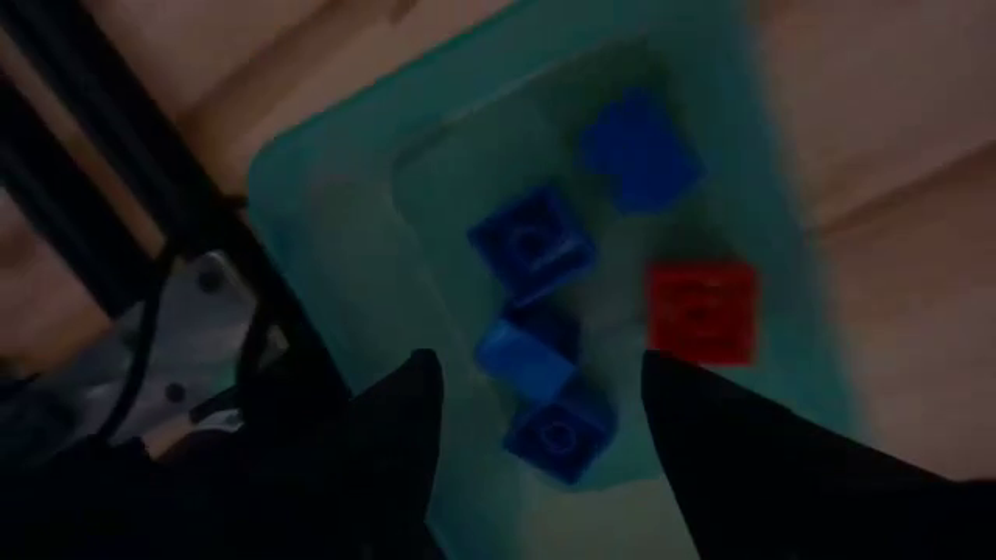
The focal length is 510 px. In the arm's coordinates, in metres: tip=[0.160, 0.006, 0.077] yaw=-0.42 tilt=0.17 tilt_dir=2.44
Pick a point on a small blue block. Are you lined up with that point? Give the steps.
Small blue block: at (526, 352)
Spot straight below the gripper: (562, 290)
Gap right in the image ≈ -0.012 m
Gap up in the image ≈ -0.024 m
Image right, in the arm's axes = (cos(yaw), sin(yaw)) = (cos(-0.42), sin(-0.42)) = (0.913, -0.408)
Image up, in the arm's axes = (-sin(yaw), cos(yaw)) = (0.408, 0.913)
Move = gap right * image right + gap up * image up = -0.012 * (0.913, -0.408) + (-0.024) * (0.408, 0.913) = (-0.021, -0.017) m
Goal = tip + move = (0.160, 0.006) + (-0.021, -0.017) = (0.139, -0.011) m
Distance to move = sqrt((-0.021)^2 + (-0.017)^2) = 0.027 m
Lined up (within 0.02 m)? 0.027 >= 0.02, so no
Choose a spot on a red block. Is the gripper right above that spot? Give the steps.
Red block: at (701, 294)
Spot straight below the gripper: (562, 290)
Gap right in the image ≈ 0.045 m
Gap up in the image ≈ -0.002 m
Image right, in the arm's axes = (cos(yaw), sin(yaw)) = (cos(-0.42), sin(-0.42)) = (0.913, -0.408)
Image up, in the arm's axes = (-sin(yaw), cos(yaw)) = (0.408, 0.913)
Move = gap right * image right + gap up * image up = 0.045 * (0.913, -0.408) + (-0.002) * (0.408, 0.913) = (0.040, -0.020) m
Goal = tip + move = (0.160, 0.006) + (0.040, -0.020) = (0.200, -0.014) m
Distance to move = sqrt(0.040^2 + (-0.020)^2) = 0.045 m
Lined up (within 0.02 m)? 0.045 >= 0.02, so no
